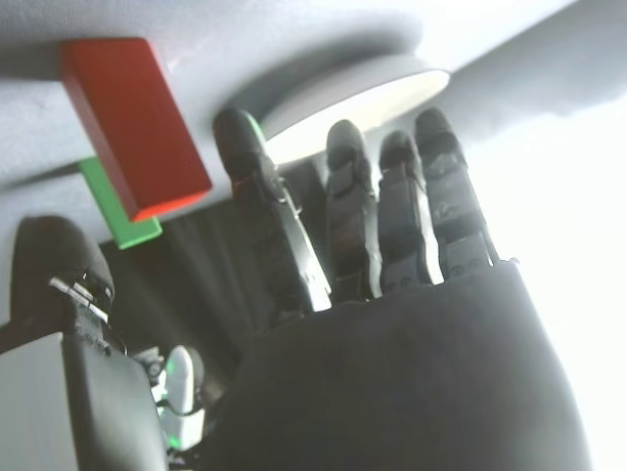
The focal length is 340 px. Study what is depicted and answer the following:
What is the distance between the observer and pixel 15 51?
0.110m

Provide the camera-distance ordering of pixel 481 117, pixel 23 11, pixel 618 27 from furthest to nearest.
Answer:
pixel 481 117 > pixel 618 27 > pixel 23 11

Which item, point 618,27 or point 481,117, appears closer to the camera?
point 618,27

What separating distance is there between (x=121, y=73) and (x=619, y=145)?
1.694ft

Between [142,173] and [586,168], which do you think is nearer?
[142,173]

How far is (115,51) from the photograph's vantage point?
0.405ft

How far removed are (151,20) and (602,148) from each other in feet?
1.654

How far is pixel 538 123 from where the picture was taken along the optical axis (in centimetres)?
43.4

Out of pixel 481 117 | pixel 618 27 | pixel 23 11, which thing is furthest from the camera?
pixel 481 117

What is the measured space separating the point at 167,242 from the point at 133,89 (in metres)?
0.726

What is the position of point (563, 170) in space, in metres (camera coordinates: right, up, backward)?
(0.342, 0.090, -0.441)

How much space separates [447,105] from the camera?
0.502 metres

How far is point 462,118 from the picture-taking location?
19.59 inches

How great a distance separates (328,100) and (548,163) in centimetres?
39.4

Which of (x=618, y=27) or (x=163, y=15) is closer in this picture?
(x=163, y=15)

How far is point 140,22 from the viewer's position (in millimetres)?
120

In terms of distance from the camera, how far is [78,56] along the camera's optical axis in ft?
0.386

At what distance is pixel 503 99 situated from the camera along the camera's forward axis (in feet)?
1.468

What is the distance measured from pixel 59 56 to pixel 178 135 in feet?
0.144

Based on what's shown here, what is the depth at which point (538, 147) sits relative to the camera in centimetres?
44.8

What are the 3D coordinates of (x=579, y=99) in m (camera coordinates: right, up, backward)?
(0.324, 0.166, -0.391)

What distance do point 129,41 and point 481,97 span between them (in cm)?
47.1

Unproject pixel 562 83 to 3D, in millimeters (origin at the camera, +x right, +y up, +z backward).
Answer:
(303, 186, -394)
